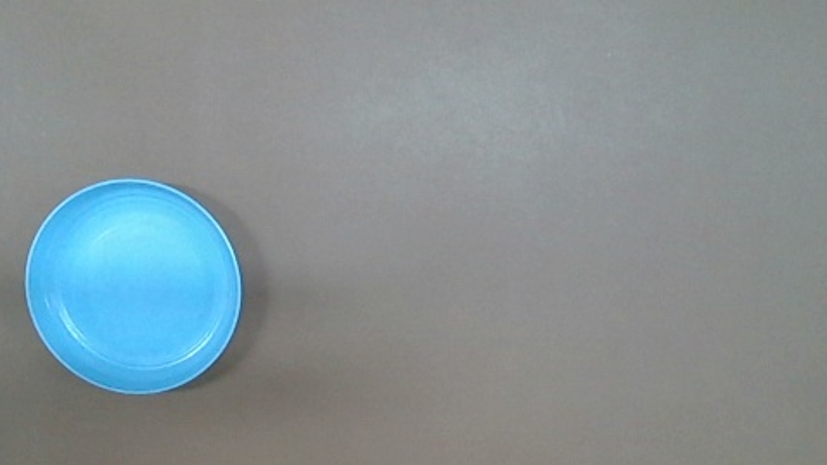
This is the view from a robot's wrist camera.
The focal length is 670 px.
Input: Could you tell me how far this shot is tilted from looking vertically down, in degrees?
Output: 6
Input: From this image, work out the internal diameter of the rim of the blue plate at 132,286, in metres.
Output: 0.18
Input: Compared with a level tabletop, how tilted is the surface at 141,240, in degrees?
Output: 1
